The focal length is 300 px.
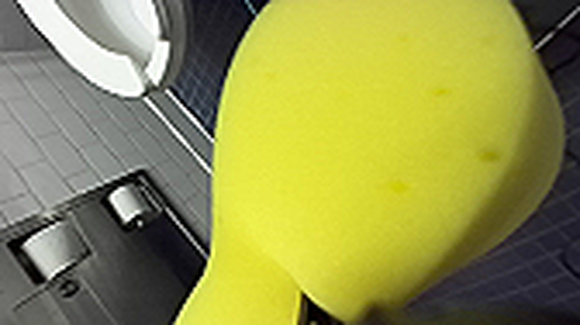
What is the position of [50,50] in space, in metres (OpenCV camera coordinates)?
(-0.868, -0.431, 1.121)

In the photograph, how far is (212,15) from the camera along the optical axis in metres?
0.941

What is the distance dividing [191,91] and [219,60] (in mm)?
214

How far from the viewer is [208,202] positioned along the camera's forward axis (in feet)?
3.389

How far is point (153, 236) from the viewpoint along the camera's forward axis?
880mm

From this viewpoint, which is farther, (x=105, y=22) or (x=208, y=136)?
(x=208, y=136)

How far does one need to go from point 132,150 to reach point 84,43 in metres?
0.419

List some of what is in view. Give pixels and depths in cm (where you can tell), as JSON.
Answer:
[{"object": "sponge", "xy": [371, 157]}, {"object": "dark blue floor tiles", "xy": [212, 60], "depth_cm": 101.9}]

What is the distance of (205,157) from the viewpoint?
112.8cm

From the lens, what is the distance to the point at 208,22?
961 millimetres

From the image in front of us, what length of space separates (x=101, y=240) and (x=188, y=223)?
9.25 inches

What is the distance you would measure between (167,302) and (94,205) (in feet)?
1.133

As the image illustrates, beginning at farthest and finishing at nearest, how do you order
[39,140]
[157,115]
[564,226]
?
[157,115] → [39,140] → [564,226]

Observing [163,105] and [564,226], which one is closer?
[564,226]

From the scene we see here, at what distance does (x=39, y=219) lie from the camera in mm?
765

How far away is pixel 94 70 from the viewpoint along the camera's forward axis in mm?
667

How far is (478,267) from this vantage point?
744mm

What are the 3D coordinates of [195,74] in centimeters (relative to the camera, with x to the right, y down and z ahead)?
(-31.6, -33.1, 109.8)
